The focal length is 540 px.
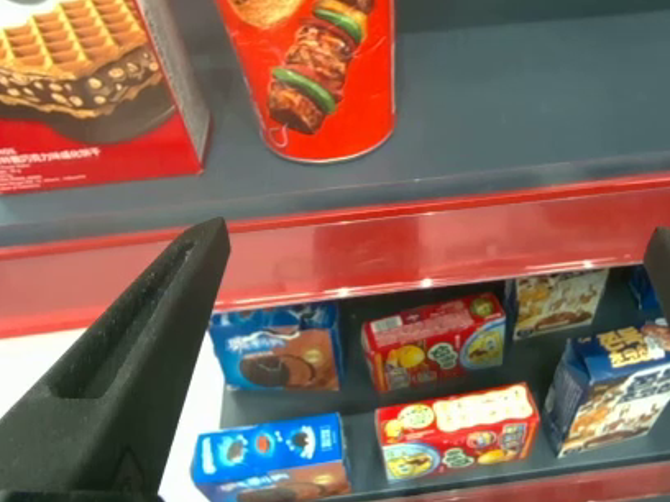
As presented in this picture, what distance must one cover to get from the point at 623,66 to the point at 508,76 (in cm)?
6.1

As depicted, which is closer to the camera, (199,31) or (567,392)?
(199,31)

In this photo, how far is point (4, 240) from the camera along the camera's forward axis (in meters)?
0.23

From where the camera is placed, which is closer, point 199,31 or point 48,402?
point 48,402

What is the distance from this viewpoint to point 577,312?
555 millimetres

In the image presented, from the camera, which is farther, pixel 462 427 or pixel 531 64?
pixel 462 427

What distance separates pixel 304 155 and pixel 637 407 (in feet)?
1.30

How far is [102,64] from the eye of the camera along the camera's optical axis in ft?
0.65

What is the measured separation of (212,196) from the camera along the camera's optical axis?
0.737 ft

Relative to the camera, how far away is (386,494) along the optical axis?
1.580ft

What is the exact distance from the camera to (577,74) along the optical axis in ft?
0.86

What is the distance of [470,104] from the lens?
253 mm

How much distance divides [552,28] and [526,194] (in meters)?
0.14

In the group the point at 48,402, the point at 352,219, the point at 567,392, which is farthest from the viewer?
the point at 567,392

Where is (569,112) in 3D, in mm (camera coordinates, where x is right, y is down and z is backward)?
(109, -65, -242)

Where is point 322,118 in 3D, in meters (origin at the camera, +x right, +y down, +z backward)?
(-0.004, -0.052, -0.216)

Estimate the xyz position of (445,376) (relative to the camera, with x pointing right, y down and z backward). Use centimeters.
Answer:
(11.7, 13.2, -55.1)

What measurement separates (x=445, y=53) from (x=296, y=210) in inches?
5.21

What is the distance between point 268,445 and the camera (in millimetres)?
451

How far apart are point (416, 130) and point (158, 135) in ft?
0.35

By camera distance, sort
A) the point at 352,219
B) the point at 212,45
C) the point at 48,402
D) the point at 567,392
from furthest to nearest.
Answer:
the point at 567,392 → the point at 212,45 → the point at 352,219 → the point at 48,402

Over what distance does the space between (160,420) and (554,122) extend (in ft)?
0.70

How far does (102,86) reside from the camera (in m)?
0.20
